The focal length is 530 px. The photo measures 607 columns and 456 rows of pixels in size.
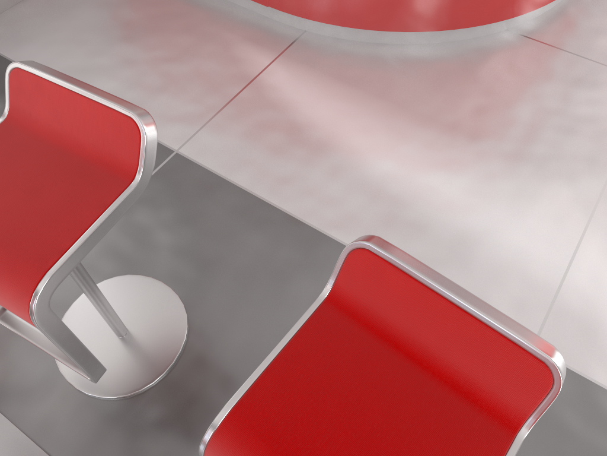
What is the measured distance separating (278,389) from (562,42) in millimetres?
2398

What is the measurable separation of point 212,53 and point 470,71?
3.94 feet

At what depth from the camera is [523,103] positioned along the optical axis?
7.51ft

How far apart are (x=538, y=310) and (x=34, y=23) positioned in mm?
2633

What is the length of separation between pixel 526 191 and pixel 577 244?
27 centimetres

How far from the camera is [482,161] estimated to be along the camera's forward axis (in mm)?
2105

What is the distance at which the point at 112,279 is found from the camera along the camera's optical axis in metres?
1.80

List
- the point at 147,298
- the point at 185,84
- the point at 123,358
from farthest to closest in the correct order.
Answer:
the point at 185,84 > the point at 147,298 > the point at 123,358

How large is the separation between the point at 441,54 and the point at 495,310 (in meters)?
1.93

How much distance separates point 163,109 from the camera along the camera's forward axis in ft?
7.47

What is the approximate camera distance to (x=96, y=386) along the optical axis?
5.23ft

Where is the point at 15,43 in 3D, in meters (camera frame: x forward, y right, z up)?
(2.53, -1.39, 0.89)

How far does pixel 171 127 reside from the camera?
2214 mm

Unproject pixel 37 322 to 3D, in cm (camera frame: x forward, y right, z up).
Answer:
(100, -50, -18)

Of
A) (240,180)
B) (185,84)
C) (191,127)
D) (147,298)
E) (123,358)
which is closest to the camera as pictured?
(123,358)

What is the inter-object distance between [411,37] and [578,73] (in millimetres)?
775

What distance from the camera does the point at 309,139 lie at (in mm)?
2174

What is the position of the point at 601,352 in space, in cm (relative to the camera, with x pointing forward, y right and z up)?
(166, 94, -39)

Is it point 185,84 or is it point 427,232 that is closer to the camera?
point 427,232

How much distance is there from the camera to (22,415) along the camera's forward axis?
1.56 meters

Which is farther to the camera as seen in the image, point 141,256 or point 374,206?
point 374,206

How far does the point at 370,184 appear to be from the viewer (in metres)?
2.04

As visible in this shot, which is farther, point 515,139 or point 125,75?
point 125,75
